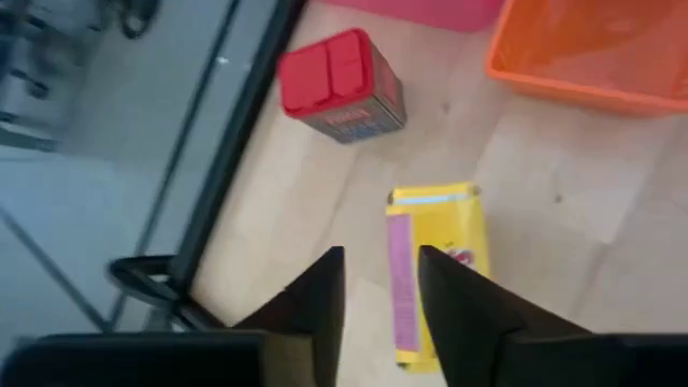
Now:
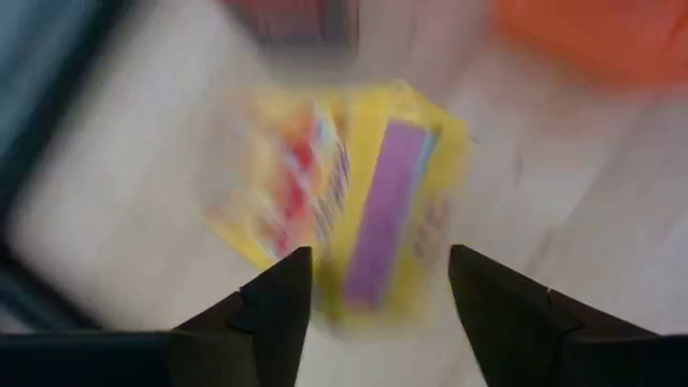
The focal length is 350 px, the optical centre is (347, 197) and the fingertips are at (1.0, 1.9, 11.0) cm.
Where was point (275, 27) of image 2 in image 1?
[348, 133]
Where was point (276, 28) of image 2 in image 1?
[349, 134]
